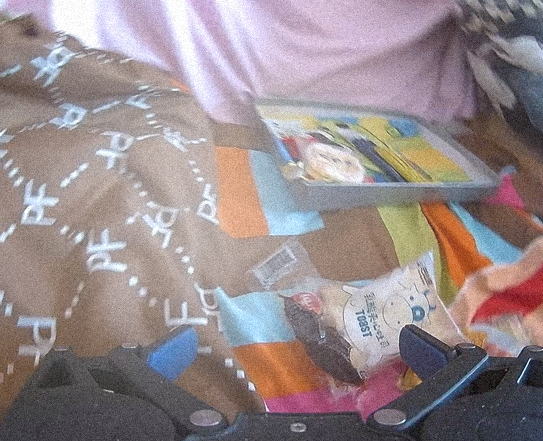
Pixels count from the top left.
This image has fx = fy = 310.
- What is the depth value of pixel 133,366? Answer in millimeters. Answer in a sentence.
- Pixel 133,366 is at a depth of 78 millimetres.
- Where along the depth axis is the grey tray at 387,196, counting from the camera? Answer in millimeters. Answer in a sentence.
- The grey tray at 387,196 sits 335 millimetres from the camera.
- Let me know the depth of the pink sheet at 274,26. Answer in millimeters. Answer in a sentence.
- Relative to the camera, the pink sheet at 274,26 sits at a depth of 431 millimetres.
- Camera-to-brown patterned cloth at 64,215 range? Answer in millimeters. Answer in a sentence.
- In this image, the depth of the brown patterned cloth at 64,215 is roughly 184 millimetres.
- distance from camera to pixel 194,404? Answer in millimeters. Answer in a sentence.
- Along the camera's viewing axis, pixel 194,404 is 64 millimetres out.
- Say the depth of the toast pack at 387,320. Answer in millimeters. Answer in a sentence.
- The z-distance from the camera to the toast pack at 387,320 is 227 millimetres.
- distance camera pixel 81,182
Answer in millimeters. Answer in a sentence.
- The depth at pixel 81,182 is 200 millimetres.
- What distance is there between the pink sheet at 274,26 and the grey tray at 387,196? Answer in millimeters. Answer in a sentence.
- The pink sheet at 274,26 and the grey tray at 387,196 sit about 324 millimetres from each other.
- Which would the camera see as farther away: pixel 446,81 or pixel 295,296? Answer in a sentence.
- Comparing pixel 446,81 with pixel 295,296, the object at greater depth is pixel 446,81.
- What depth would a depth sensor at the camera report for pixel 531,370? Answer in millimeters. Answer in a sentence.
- In camera coordinates, pixel 531,370 has a depth of 63 millimetres.
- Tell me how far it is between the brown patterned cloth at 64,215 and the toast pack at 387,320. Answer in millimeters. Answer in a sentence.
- Taking depth into account, the brown patterned cloth at 64,215 and the toast pack at 387,320 are 254 millimetres apart.
